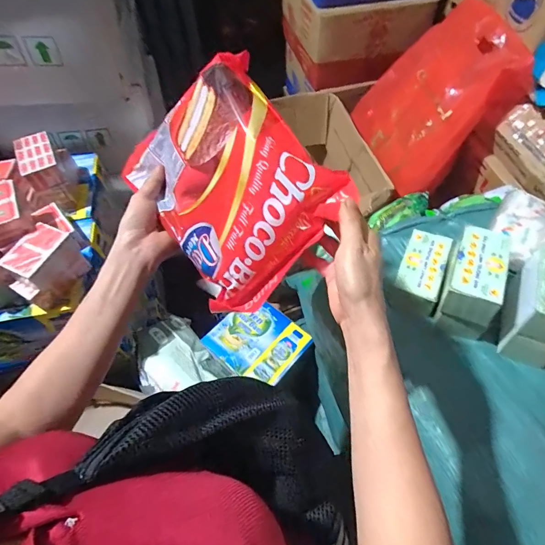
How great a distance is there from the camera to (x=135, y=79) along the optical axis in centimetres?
99.5

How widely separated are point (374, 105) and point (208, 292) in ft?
3.088

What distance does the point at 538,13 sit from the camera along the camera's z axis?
30.63 inches

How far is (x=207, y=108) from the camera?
14.71 inches

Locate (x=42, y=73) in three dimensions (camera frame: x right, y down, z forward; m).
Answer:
(-0.550, -0.481, 0.874)

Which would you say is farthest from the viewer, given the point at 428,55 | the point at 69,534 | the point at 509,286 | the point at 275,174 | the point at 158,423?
the point at 428,55

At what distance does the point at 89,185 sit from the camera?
1.018 meters

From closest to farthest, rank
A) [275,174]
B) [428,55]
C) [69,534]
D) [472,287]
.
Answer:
1. [69,534]
2. [275,174]
3. [472,287]
4. [428,55]

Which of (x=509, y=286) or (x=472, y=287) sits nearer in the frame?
(x=472, y=287)

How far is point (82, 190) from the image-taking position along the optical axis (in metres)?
0.997

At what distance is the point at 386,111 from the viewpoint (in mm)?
1156

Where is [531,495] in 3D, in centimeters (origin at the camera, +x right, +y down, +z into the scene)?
(36.9, 31.6, 51.0)

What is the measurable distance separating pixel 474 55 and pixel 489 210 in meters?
0.391

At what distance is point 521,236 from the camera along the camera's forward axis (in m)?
0.645

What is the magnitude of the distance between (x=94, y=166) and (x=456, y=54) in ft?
3.362

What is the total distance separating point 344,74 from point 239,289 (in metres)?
1.074

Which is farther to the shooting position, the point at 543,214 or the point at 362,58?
the point at 362,58

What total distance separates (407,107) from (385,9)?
0.314 meters

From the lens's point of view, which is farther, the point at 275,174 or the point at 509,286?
the point at 509,286

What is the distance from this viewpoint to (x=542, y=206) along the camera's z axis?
0.700 meters

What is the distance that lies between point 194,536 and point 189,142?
34.8 cm

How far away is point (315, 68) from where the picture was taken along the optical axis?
3.562 ft

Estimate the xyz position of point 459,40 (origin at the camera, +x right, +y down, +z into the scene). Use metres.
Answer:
(0.477, -0.592, 0.876)
